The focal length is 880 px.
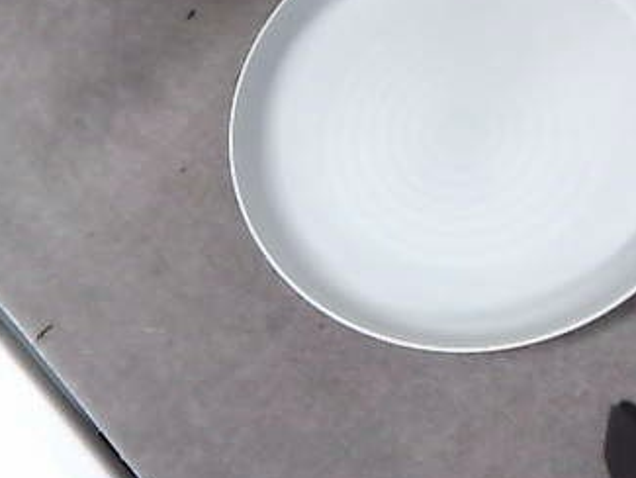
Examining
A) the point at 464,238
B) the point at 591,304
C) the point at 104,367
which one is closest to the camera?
the point at 591,304

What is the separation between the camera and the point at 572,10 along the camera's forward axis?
35.6cm

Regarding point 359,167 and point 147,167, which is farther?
point 147,167

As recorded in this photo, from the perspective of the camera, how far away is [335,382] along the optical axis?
0.34 m

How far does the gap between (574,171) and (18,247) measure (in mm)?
238

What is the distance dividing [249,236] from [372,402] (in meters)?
0.09

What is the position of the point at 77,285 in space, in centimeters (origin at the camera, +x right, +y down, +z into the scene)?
(-10.4, 2.0, 37.6)

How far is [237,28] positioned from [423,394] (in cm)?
18.3

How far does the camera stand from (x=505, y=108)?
1.154 ft

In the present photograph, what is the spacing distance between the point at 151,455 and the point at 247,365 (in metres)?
0.05

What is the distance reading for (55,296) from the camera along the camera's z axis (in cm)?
37.7

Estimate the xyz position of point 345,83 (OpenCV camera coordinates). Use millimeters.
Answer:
(12, -66, 371)

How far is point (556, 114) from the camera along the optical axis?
346 millimetres

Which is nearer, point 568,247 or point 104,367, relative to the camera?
point 568,247

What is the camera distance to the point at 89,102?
403 millimetres

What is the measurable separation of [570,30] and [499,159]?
0.06m

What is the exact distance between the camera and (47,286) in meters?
0.38

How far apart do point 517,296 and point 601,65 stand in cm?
9.8

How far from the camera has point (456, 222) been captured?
343 millimetres

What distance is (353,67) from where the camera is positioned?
37.2 cm

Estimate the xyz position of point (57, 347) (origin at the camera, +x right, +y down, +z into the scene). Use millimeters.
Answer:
(-110, 46, 370)

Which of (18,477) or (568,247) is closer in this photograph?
(568,247)

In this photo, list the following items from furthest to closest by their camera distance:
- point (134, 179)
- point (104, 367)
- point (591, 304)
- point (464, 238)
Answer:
1. point (134, 179)
2. point (104, 367)
3. point (464, 238)
4. point (591, 304)
